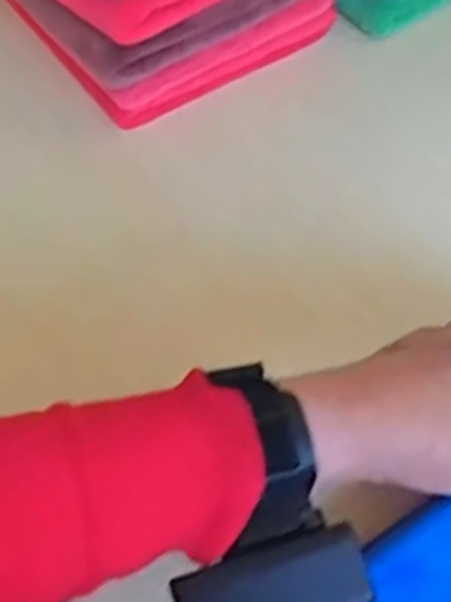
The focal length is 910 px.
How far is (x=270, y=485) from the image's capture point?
1.088ft

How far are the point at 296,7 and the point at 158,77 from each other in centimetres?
10.7

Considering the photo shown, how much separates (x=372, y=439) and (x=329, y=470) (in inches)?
0.79

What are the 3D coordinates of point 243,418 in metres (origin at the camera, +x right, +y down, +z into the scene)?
(0.006, 0.041, 0.330)

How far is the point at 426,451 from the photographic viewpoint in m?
0.35

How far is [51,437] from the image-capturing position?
325 mm

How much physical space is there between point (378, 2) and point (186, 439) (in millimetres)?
392

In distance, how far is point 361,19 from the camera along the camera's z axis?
2.005 ft

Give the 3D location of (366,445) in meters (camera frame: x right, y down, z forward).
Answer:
(0.052, 0.053, 0.347)

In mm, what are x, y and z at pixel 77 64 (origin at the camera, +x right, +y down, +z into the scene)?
(-86, -137, 518)

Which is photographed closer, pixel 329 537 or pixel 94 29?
pixel 329 537

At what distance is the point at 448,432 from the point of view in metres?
0.36

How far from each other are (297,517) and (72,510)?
0.273 feet

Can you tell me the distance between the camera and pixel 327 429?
344 mm

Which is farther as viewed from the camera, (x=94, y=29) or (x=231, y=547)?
(x=94, y=29)

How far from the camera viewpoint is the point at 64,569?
323mm

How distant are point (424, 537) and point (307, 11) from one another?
0.34 meters

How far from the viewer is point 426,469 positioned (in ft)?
1.16

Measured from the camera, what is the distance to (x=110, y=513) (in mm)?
326

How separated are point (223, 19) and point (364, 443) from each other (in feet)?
0.94
